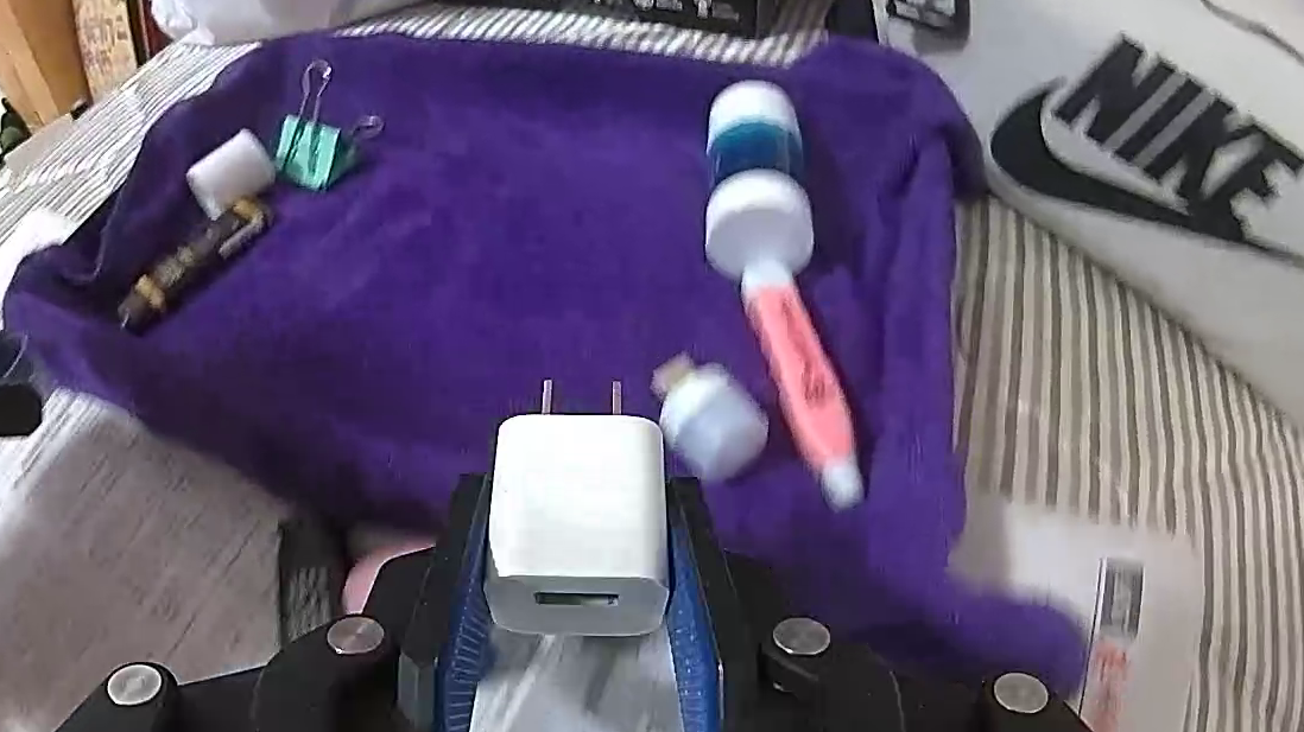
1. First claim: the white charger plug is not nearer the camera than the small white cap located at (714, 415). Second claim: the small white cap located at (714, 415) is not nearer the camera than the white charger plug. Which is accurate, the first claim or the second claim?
The second claim
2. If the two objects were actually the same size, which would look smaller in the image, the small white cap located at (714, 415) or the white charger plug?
The small white cap
